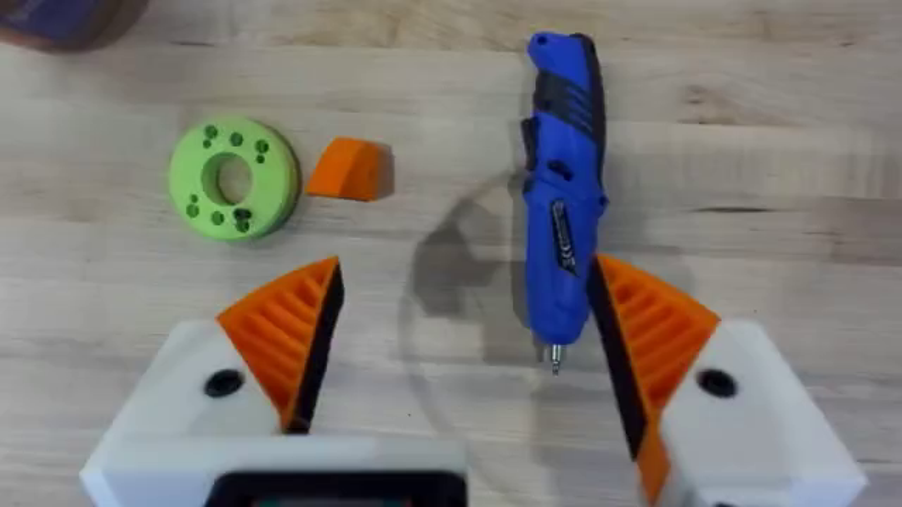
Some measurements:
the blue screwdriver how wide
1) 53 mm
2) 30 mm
1
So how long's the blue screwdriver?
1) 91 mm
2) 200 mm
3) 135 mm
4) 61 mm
2
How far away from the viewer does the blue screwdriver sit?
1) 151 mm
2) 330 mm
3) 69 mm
2
